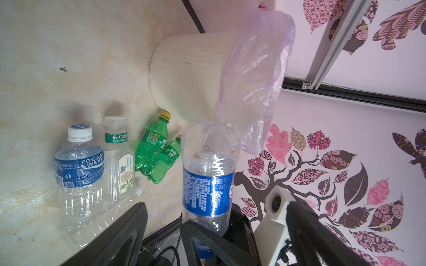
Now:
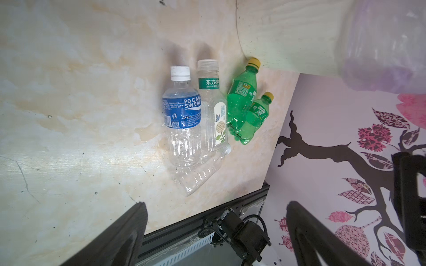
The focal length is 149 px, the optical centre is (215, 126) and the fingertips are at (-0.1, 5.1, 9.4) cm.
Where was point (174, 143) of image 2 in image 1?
[67, 202]
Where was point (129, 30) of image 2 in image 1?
[15, 95]
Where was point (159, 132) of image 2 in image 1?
[47, 189]
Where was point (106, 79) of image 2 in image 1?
out of view
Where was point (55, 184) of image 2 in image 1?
out of view
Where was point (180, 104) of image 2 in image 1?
[76, 165]
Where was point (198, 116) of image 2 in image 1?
[99, 171]
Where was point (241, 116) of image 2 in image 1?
[150, 161]
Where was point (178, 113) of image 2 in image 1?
[73, 174]
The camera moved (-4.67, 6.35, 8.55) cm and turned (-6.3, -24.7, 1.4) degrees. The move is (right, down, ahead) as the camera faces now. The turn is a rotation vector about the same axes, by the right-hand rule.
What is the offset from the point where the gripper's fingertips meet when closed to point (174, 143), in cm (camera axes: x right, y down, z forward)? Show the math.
In image 1: (67, 202)
Lens distortion: small, but non-square pixels can throw off triangulation
Estimated depth ~ 25.5 cm
Right of the camera ~ -6.9 cm
Down from the camera ~ 2.7 cm
From the fingertips = (right, down, depth) - fingertips = (-6.9, 2.7, 25.5) - (-0.1, 5.1, 9.4) = (-6.8, -2.4, 16.1) cm
Would closing now pinch that exact spot? no
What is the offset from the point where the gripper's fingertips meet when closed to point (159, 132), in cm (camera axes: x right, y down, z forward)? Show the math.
In image 1: (47, 189)
Lens distortion: small, but non-square pixels can throw off triangulation
Estimated depth ~ 28.0 cm
Right of the camera = (x - centre x) * depth / focal length = (159 - 215) * 28.0 / 149 = -10.5 cm
Down from the camera = (y - centre y) * depth / focal length = (132 - 126) * 28.0 / 149 = 1.1 cm
From the fingertips = (right, down, depth) - fingertips = (-10.5, 1.1, 28.0) - (-0.1, 5.1, 9.4) = (-10.4, -4.0, 18.6) cm
Would closing now pinch that exact spot? no
